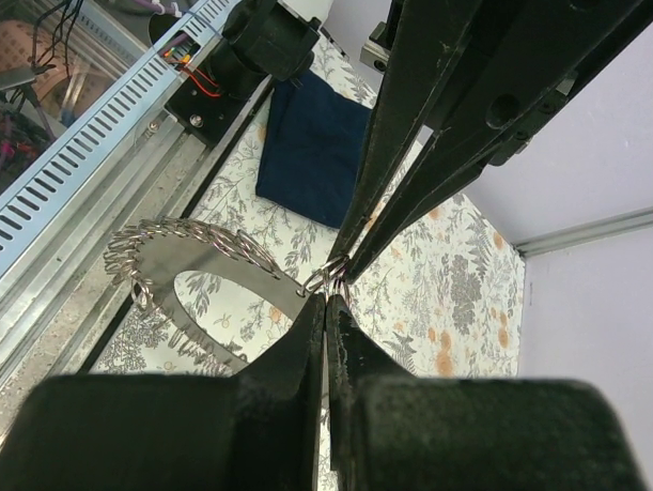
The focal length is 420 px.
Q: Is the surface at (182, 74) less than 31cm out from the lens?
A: no
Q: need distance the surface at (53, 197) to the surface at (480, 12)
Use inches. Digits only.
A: 15.2
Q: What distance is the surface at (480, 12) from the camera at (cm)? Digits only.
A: 11.0
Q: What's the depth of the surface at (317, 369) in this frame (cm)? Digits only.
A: 8.6
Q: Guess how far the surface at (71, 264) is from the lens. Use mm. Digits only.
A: 368
